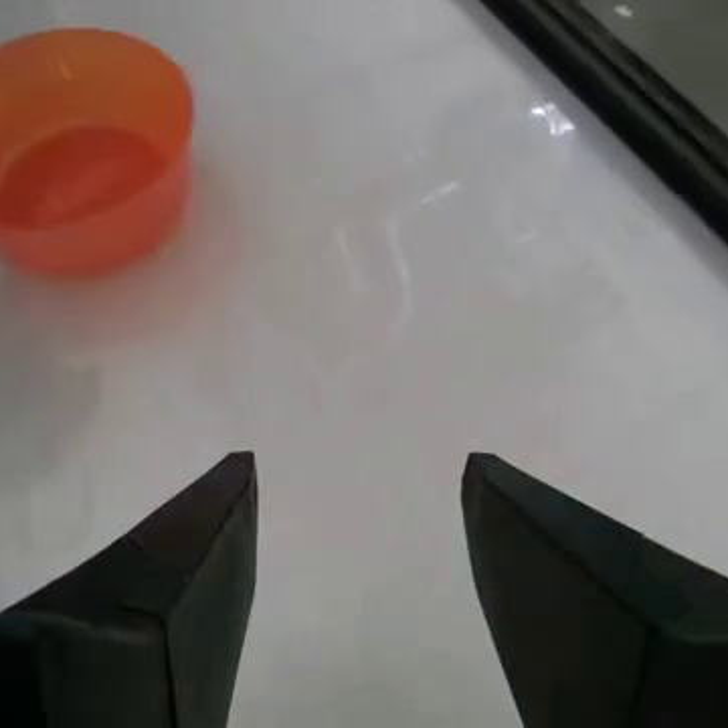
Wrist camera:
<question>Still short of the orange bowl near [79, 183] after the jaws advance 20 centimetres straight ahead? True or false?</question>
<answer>true</answer>
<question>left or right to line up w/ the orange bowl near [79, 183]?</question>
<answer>left</answer>
